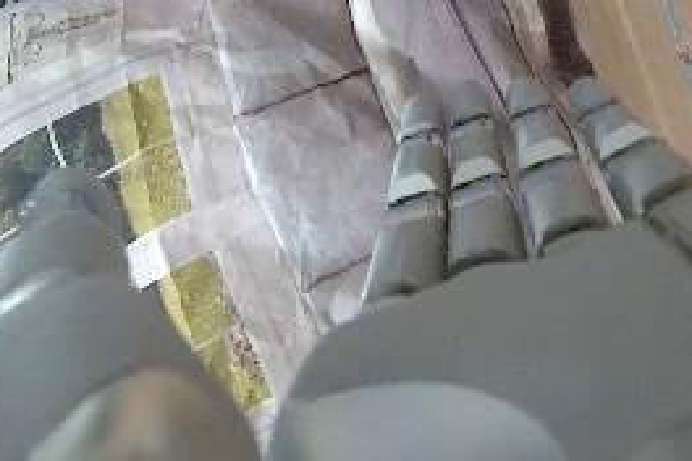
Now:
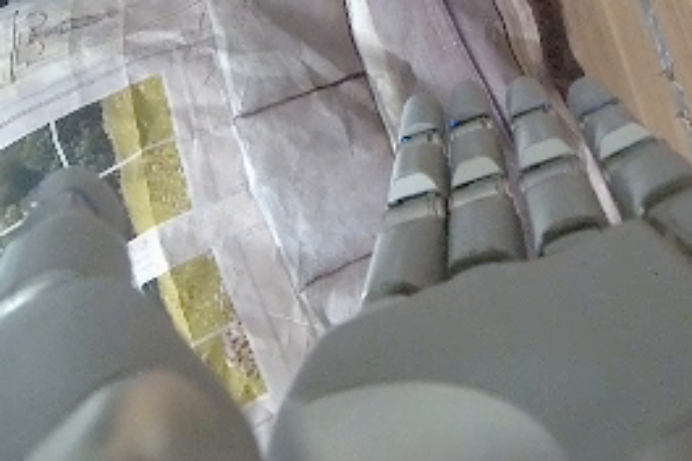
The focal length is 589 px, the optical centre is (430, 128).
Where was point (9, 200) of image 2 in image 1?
[7, 203]
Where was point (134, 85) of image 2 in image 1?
[133, 84]
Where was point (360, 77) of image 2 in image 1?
[363, 73]
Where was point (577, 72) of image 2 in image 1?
[584, 65]
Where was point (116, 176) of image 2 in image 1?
[115, 178]
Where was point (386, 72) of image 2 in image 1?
[390, 68]
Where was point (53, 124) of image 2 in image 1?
[51, 126]
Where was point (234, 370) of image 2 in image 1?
[238, 375]
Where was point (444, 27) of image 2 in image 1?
[448, 21]
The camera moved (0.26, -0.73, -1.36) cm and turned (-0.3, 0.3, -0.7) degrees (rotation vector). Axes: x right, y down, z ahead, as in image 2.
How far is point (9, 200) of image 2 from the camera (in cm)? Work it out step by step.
Match in image 1: (7, 203)
Lens distortion: small
With the camera's turn undone = (7, 203) rotated by (0.3, -0.3, 0.7) degrees = (2, 195)
Shift in x = 2 - 9 = -7 px, too small to triangulate
Estimated depth ≈ 63.2 cm
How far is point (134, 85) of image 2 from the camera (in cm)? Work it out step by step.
Match in image 1: (133, 84)
Lens distortion: small
With the camera's turn undone = (133, 84) rotated by (0.3, -0.3, 0.7) degrees = (130, 77)
Shift in y = 77 - 85 = -8 px, too small to triangulate
Estimated depth ≈ 62.9 cm
